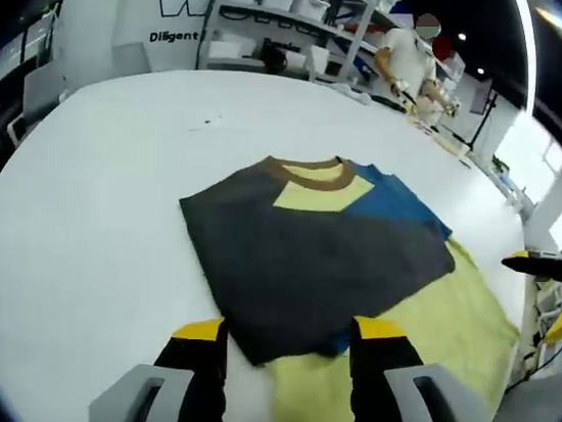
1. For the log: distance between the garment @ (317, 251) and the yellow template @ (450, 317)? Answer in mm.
173
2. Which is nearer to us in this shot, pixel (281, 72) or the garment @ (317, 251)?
garment @ (317, 251)
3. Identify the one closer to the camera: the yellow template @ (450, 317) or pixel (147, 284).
pixel (147, 284)
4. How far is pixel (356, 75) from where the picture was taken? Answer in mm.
2721
